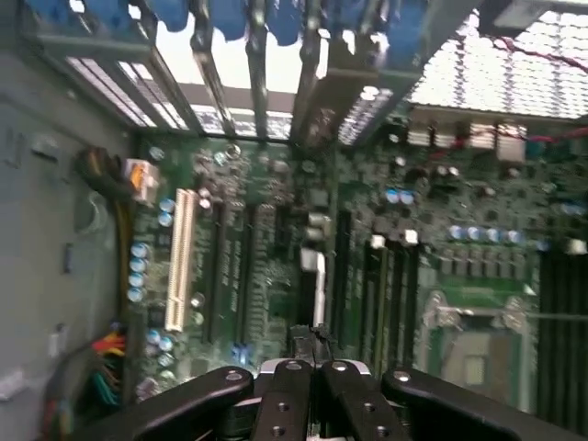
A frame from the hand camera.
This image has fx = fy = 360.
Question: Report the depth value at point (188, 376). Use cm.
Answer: Roughly 22.9 centimeters.

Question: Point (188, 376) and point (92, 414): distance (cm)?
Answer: Roughly 5.5 centimeters.

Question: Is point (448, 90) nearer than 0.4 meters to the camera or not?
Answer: Yes.

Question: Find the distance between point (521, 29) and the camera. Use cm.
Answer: Roughly 11.7 centimeters.

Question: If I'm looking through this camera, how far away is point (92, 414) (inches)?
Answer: Roughly 7.8 inches.

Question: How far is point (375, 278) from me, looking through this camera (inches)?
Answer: Roughly 9.4 inches.

